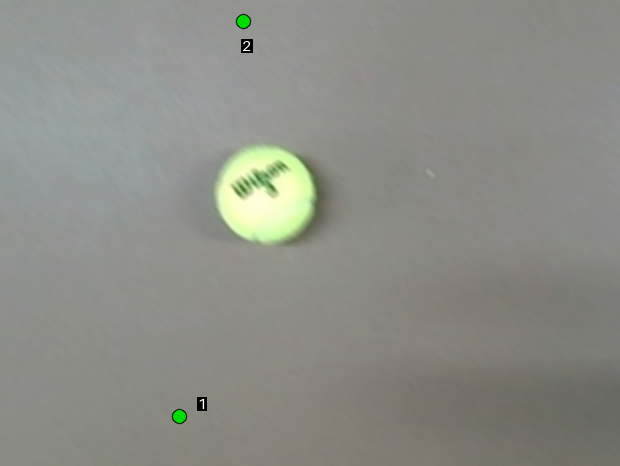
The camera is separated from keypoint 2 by 589 mm.
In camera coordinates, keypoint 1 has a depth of 605 mm.
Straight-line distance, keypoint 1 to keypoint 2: 305 mm.
